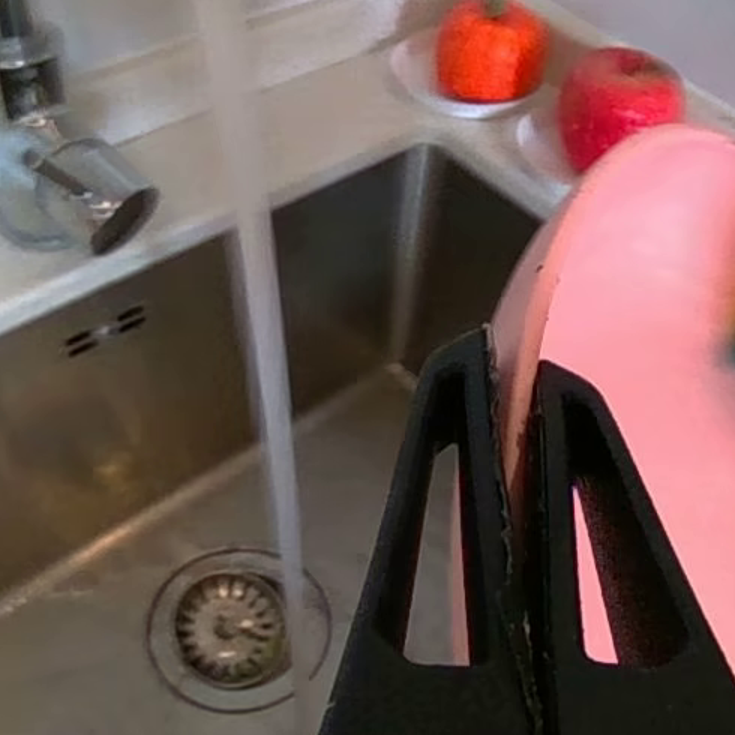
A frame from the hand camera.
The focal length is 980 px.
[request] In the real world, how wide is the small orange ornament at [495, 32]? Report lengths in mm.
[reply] 77 millimeters.
